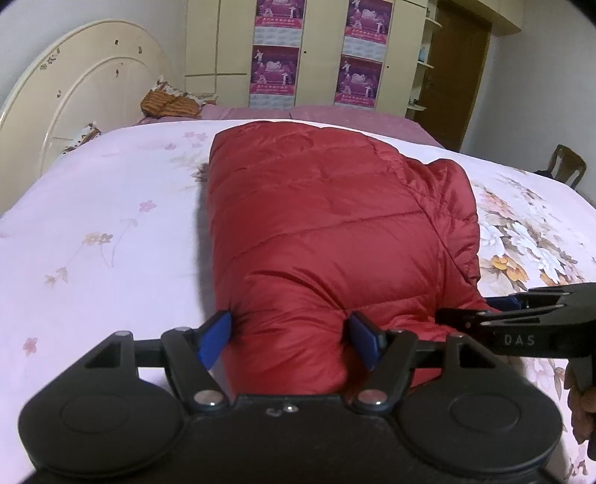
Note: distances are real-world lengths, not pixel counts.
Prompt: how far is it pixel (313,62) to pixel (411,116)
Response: approximately 1.389 metres

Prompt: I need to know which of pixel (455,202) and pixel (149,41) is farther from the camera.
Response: pixel (149,41)

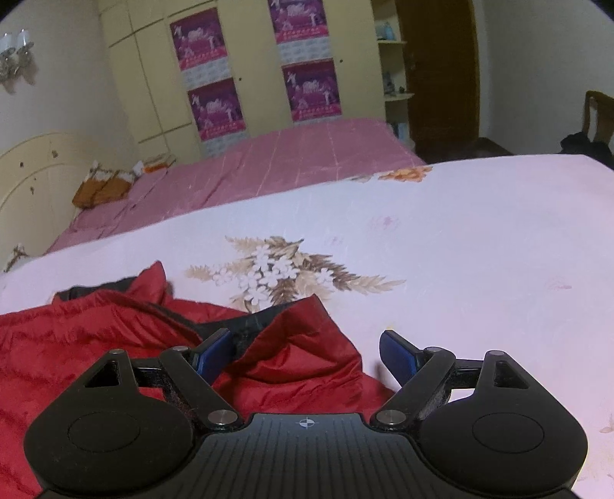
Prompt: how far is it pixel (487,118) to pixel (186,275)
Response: approximately 3.287 metres

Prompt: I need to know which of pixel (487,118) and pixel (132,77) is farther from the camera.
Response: pixel (487,118)

